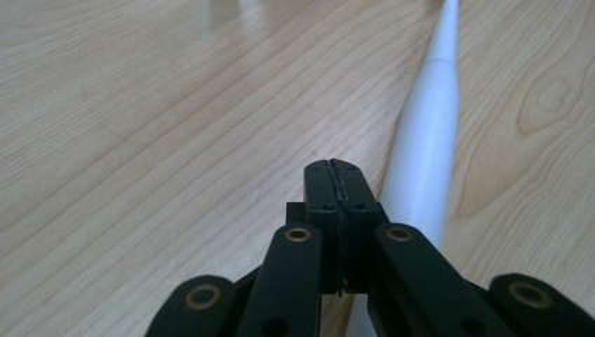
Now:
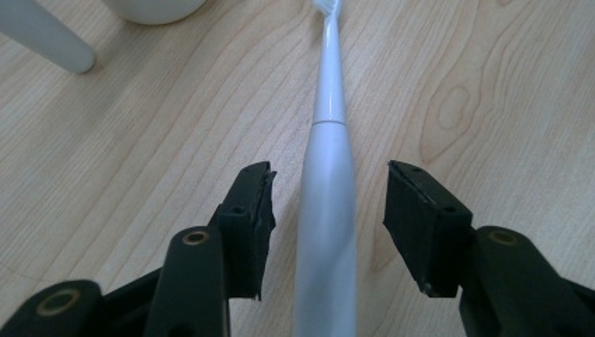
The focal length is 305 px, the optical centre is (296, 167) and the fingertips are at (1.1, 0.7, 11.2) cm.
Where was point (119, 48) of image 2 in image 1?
out of view
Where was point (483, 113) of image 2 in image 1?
[584, 105]
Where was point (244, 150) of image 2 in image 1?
[349, 80]
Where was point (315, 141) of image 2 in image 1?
[426, 75]
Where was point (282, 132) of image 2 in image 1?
[387, 75]
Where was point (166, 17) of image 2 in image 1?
out of view
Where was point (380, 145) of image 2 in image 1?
[479, 108]
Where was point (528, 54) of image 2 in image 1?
out of view
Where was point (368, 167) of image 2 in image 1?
[466, 122]
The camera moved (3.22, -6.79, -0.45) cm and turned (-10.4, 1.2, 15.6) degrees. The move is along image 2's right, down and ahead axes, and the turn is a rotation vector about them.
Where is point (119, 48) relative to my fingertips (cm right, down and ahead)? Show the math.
Match in image 1: out of view, so can't triangulate
Depth ≈ 16.2 cm
Right of the camera = (x - centre x) · depth / focal length = (119 - 296) · 16.2 / 305 = -9.4 cm
Down from the camera = (y - centre y) · depth / focal length = (48 - 167) · 16.2 / 305 = -6.3 cm
Offset = (right, down, depth) - fingertips = (-9.4, -6.3, 16.2) - (1.1, 0.7, 11.2) = (-10.5, -7.0, 5.0) cm
Between the fingers? no
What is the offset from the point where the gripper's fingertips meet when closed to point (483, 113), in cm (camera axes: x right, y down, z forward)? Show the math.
Match in image 1: (584, 105)
Lens distortion: small
Without the rotation = (584, 105) rotated by (10.4, -1.2, -15.6) degrees = (558, -34)
Parallax in y = -34 - 113 = -147 px
Pixels from centre = -34 - 167 = -201 px
Depth = (focal length · move down - pixels from centre · move ahead) / parallax = (305 · (-6.79) - (-201) · (-0.45)) / (-147) = (-2070.95 - 90.45) / (-147) = -2161.4 / (-147) = 14.7 cm
Right of the camera = (x - centre x) · depth / focal length = (483 - 296) · 14.7 / 305 = 9.0 cm
Down from the camera = (y - centre y) · depth / focal length = (113 - 167) · 14.7 / 305 = -2.6 cm
Offset = (right, down, depth) - fingertips = (9.0, -2.6, 14.7) - (1.1, 0.7, 11.2) = (7.9, -3.3, 3.5) cm
Between the fingers? no
